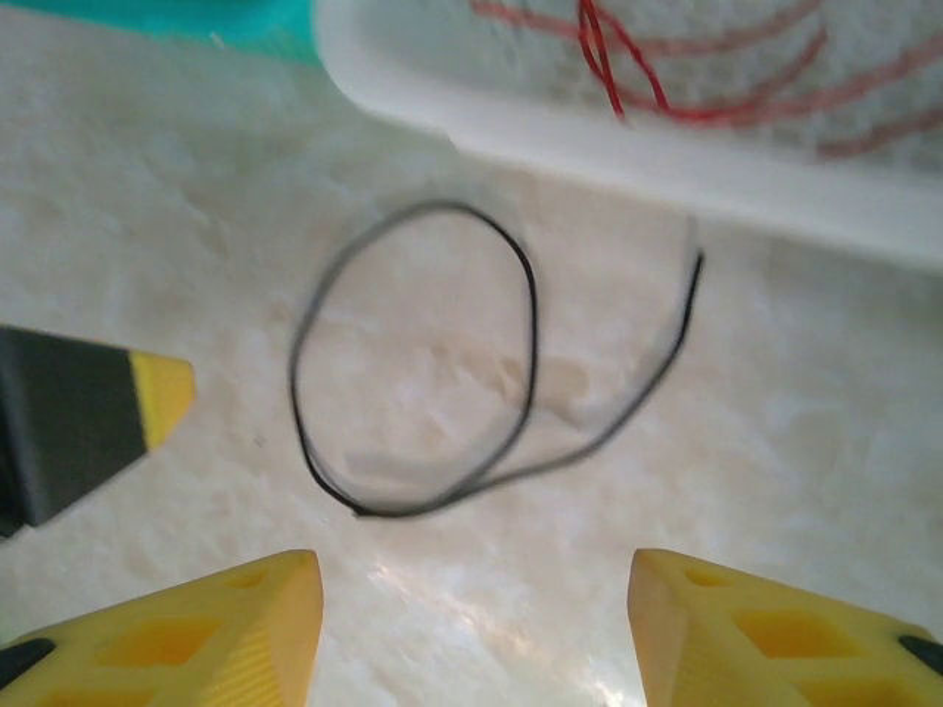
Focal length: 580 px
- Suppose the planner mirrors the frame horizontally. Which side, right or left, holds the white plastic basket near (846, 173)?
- left
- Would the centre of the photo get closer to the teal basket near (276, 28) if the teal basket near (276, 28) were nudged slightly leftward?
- no
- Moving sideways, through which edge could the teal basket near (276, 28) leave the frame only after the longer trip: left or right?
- right
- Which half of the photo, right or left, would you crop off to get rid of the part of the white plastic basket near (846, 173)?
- right
